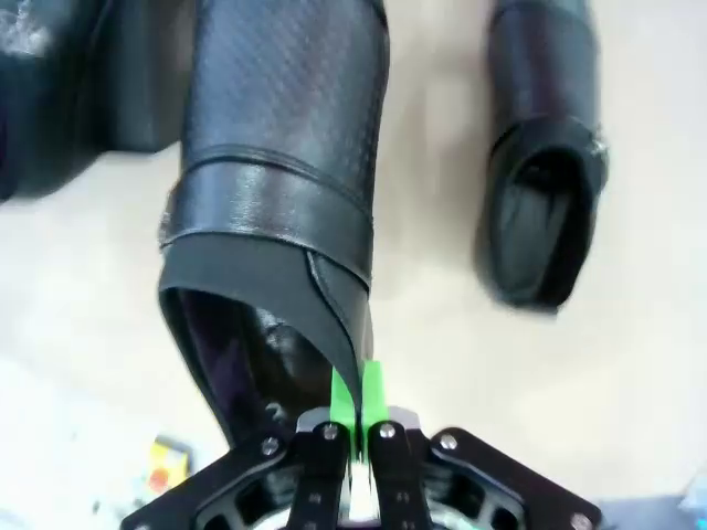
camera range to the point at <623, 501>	15.8 inches.
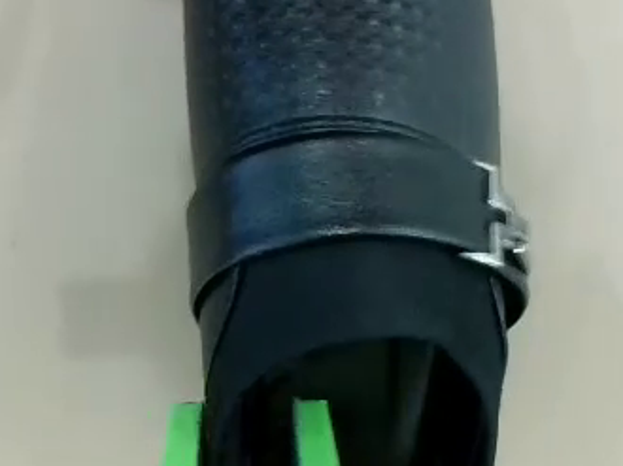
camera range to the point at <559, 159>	8.9 inches.
